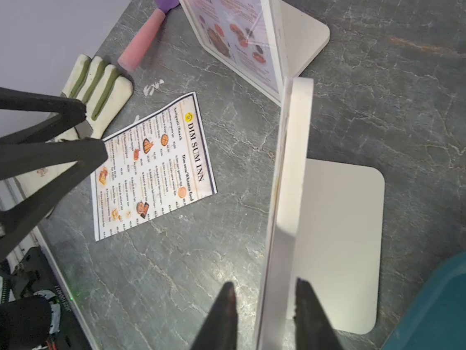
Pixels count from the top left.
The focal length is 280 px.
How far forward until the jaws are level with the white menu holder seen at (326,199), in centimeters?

17.9

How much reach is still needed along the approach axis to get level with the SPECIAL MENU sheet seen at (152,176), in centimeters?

26.1

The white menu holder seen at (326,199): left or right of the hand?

right

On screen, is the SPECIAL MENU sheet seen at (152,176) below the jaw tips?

no

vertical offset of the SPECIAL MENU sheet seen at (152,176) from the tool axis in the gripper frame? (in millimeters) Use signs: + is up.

-125

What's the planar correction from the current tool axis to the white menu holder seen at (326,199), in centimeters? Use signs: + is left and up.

[-6.5, -9.6]

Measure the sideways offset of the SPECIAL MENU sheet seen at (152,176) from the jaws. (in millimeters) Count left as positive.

157

